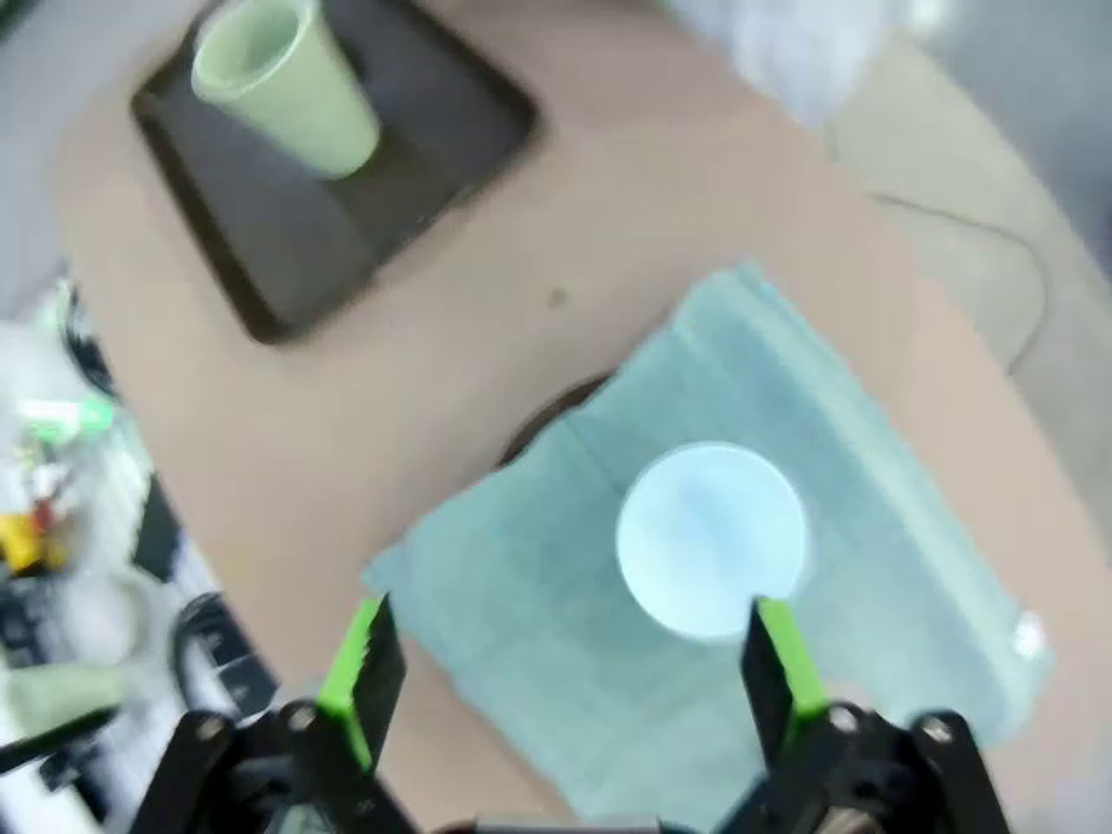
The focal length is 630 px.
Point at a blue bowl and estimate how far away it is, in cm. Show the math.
Location: (711, 541)
Endpoints: (634, 600), (784, 476)
Size in pixels = √((784 - 634)² + (600 - 476)²) = 195 px
Real size ≈ 11.5 cm
Depth = focal length · real size / size in pixels = 630 · 11.5 / 195 = 37.2 cm
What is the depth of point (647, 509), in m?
0.366
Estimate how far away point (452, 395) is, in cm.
43.8
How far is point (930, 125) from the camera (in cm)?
127.9
